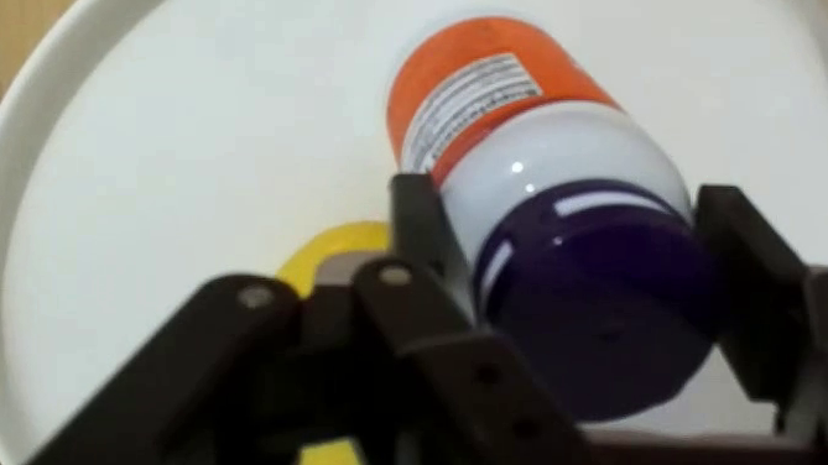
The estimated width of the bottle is 4.0cm.
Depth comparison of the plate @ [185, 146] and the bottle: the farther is the plate.
